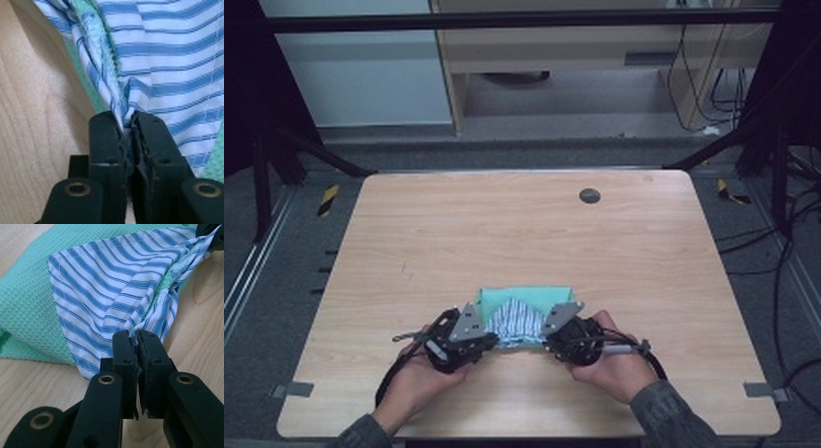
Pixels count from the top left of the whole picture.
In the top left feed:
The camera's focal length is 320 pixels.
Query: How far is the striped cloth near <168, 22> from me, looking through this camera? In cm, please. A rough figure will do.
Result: 12 cm
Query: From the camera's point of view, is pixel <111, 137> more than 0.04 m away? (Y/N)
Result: Y
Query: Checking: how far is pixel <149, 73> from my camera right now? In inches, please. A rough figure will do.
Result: 4 in
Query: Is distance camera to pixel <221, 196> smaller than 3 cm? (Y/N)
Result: N
